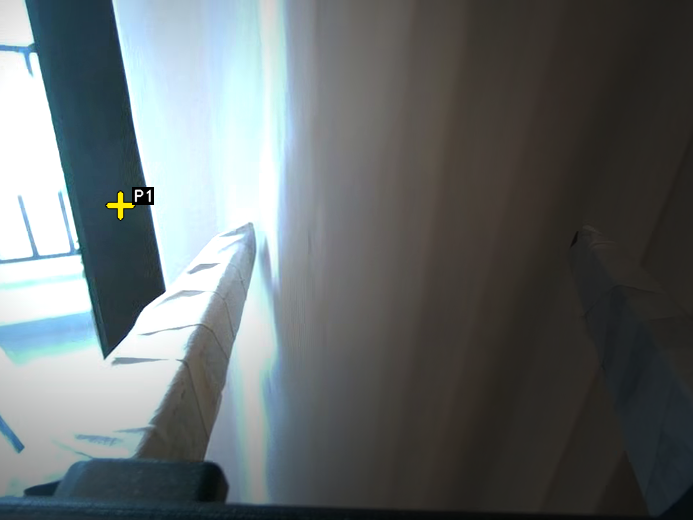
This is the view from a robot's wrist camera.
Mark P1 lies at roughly 35.1cm from the camera.
